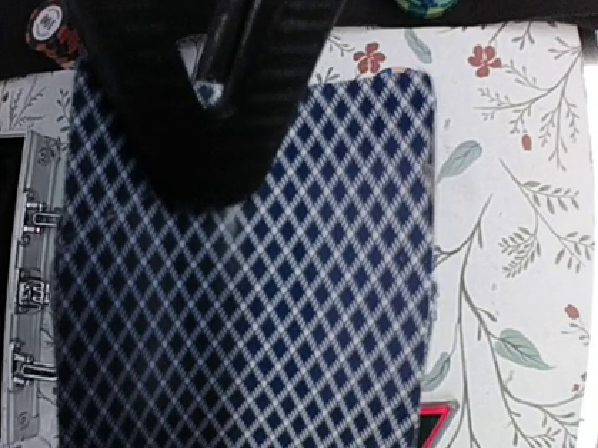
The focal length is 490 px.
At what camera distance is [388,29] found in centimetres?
25.2

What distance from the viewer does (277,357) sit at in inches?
2.56

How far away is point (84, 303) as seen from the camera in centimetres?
6.0

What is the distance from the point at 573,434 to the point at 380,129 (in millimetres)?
226

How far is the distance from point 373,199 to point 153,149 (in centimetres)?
3.1

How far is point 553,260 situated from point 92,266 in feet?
0.731

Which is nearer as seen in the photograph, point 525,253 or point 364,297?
point 364,297

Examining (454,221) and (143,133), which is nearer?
(143,133)

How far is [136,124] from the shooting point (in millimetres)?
62

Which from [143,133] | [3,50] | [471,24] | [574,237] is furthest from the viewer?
[3,50]

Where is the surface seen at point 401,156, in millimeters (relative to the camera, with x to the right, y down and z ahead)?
(14, -9, 66)

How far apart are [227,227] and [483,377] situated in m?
0.201

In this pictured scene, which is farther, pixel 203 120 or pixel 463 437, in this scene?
pixel 463 437

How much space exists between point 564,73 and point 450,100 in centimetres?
6.7

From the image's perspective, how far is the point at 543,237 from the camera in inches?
8.78

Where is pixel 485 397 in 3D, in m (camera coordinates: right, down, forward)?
(0.094, 0.086, 0.221)

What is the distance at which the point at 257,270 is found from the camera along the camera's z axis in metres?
0.066

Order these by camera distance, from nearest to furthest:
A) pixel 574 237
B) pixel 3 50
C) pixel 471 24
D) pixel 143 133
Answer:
1. pixel 143 133
2. pixel 574 237
3. pixel 471 24
4. pixel 3 50

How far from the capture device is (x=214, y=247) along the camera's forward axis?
66 millimetres

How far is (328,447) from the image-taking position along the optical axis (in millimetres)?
64

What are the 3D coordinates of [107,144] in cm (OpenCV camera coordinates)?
(-2.6, -1.1, 6.3)

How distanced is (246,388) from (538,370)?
0.669 feet

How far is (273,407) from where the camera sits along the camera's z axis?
6.4cm
